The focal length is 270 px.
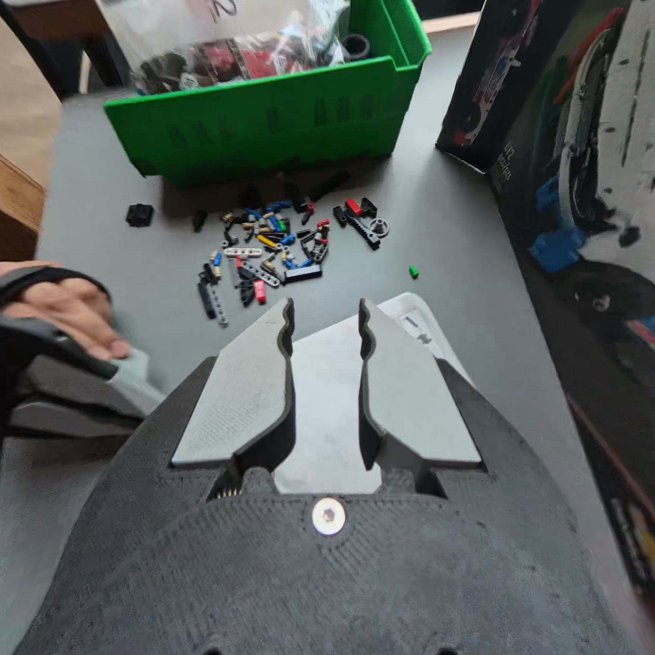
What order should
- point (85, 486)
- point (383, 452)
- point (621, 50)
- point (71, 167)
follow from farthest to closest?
point (71, 167) → point (85, 486) → point (621, 50) → point (383, 452)

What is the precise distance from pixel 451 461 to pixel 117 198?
42.4 cm

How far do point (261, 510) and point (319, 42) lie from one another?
17.01 inches

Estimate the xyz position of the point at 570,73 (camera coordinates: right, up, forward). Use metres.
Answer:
(0.180, 0.188, 0.203)

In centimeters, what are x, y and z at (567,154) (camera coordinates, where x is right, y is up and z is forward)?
(18.7, 13.5, 21.4)

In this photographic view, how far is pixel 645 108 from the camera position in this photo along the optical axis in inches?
6.44

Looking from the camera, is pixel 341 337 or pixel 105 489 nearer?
pixel 105 489

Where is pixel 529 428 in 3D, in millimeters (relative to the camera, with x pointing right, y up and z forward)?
(169, -84, 229)

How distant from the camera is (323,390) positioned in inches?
9.60

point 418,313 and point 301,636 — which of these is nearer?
point 301,636

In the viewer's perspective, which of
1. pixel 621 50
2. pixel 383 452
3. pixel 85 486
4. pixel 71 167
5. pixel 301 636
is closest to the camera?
pixel 301 636

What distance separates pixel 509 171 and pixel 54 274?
410mm

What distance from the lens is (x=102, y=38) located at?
61.9 cm

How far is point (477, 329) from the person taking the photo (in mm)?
258

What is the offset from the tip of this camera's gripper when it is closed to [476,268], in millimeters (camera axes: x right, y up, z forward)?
(152, 45, 126)

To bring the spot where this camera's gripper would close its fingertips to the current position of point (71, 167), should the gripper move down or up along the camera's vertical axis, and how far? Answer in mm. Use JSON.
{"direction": "up", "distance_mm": 187}

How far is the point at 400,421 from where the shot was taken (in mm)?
72

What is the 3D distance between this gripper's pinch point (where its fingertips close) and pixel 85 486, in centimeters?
25.8

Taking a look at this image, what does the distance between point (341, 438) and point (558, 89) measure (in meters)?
0.326

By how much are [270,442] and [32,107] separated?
2.348m

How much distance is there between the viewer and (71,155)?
0.351 m

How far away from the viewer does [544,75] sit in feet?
0.735

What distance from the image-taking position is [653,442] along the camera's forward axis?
0.176 metres

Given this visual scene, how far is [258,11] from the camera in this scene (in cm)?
26.6

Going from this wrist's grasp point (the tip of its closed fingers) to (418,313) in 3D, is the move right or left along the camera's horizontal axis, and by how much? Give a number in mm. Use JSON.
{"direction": "right", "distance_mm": 88}

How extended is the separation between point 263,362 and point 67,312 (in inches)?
7.58
